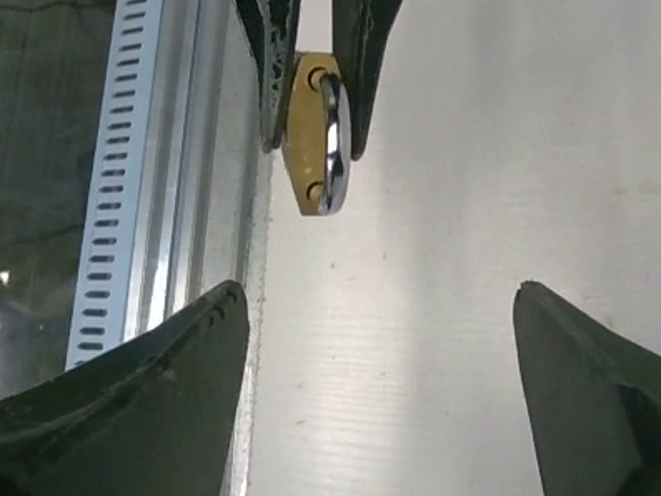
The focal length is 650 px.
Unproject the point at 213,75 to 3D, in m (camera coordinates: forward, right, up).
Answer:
(0.409, -0.072, 0.108)

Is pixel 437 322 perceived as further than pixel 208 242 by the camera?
No

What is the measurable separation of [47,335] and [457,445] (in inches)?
10.22

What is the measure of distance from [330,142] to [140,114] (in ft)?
0.908

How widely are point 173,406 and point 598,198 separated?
0.866ft

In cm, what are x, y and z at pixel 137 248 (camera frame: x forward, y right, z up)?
(40.3, -11.6, 0.0)

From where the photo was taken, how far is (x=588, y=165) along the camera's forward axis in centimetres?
31.3

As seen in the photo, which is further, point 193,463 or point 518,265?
point 518,265

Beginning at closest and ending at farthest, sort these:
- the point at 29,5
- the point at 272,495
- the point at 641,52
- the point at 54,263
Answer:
the point at 641,52
the point at 272,495
the point at 54,263
the point at 29,5

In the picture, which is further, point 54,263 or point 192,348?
point 54,263

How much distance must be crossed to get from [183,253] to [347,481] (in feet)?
0.527

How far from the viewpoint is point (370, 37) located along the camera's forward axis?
182mm

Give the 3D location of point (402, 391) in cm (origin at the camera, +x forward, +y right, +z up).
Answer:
(32.8, 3.6, -7.2)

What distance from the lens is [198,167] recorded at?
40.0 cm

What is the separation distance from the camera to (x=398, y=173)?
13.75 inches

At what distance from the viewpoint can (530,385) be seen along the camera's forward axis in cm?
13.4

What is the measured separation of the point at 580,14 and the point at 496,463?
0.767 ft

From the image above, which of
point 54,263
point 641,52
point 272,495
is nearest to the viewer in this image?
point 641,52

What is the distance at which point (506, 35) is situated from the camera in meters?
0.341

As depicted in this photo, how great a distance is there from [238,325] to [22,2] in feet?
1.526

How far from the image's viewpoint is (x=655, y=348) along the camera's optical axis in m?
0.288

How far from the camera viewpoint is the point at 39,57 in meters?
0.468

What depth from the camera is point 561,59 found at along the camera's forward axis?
32.8 centimetres
